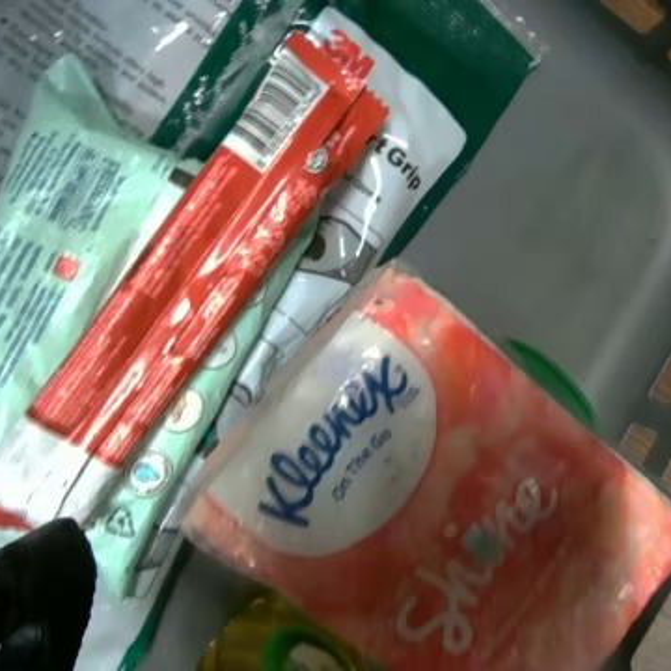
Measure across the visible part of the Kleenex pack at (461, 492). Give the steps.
Real size ~ 4.9 cm
Edge pixels: (341, 636), (545, 393)
Apparent size = sqrt((545 - 341)**2 + (636 - 393)**2) = 317 px
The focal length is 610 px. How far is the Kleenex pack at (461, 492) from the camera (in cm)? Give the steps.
Depth = focal length * real size / apparent size = 610 * 4.9 / 317 = 9.4 cm
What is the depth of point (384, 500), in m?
0.09
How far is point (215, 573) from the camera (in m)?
0.19
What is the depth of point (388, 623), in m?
0.09
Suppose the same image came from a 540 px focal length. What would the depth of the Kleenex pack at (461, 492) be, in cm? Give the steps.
Depth = focal length * real size / apparent size = 540 * 4.9 / 317 = 8.3 cm
